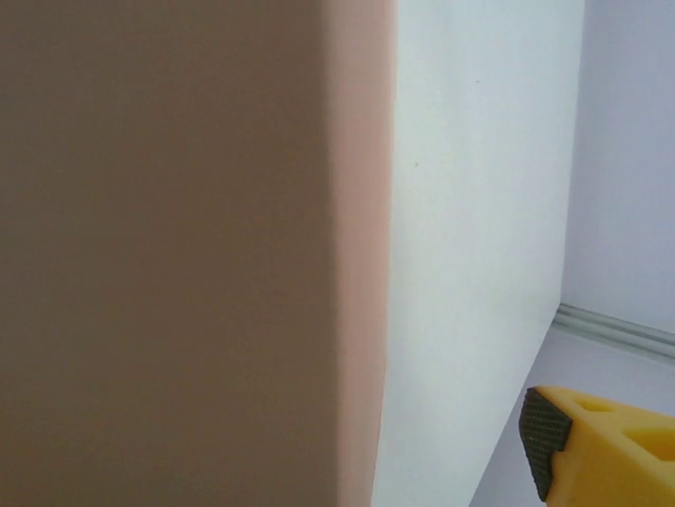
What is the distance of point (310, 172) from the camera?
0.151 meters

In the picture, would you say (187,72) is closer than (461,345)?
Yes

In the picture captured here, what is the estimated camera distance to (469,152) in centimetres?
26.8

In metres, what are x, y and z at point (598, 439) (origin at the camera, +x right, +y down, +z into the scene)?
(0.043, 0.031, 0.068)

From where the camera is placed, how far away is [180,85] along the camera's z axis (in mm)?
106

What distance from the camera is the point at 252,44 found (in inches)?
4.75

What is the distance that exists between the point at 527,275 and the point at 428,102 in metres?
0.315

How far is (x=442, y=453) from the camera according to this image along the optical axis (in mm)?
362

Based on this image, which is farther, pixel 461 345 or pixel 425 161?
pixel 461 345

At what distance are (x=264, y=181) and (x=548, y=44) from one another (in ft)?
1.086

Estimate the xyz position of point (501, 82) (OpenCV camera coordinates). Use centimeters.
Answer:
(11.3, -11.8, 28.5)

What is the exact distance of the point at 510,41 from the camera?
0.282 m

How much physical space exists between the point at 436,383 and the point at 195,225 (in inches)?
9.79

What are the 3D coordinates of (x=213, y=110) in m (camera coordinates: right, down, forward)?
(-0.035, -0.040, 0.115)

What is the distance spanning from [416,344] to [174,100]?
0.694 ft

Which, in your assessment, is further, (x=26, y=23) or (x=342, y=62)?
(x=342, y=62)

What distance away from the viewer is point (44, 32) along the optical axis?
0.283 ft

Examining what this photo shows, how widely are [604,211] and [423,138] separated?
0.459 metres

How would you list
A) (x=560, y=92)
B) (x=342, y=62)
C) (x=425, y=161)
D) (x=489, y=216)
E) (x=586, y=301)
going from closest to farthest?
(x=342, y=62)
(x=425, y=161)
(x=489, y=216)
(x=560, y=92)
(x=586, y=301)

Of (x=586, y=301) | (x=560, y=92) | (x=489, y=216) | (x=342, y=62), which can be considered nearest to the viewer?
(x=342, y=62)

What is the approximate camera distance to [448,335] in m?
0.311

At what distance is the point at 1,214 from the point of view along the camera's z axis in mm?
87

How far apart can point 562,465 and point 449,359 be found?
0.258 metres
